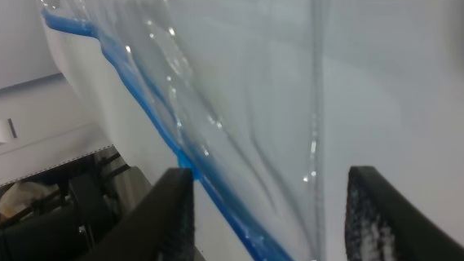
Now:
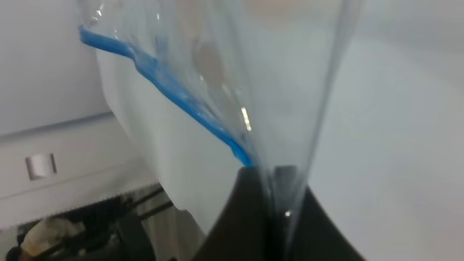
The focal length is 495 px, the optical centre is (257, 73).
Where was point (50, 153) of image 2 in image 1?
[8, 119]
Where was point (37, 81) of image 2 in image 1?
out of view
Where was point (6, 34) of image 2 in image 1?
out of view
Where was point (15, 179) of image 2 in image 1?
out of view
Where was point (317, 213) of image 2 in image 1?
on the gripper
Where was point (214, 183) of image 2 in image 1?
[157, 138]
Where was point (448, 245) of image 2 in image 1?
hidden
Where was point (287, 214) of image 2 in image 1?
on the gripper
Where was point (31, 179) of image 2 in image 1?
out of view
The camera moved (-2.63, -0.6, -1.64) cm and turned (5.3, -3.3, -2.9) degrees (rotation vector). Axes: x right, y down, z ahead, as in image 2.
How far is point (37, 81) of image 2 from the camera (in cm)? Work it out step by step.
Match in image 1: out of view, so can't triangulate
Depth ≈ 88.3 cm
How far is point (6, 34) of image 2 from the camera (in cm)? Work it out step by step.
Match in image 1: out of view, so can't triangulate
Depth ≈ 83.4 cm
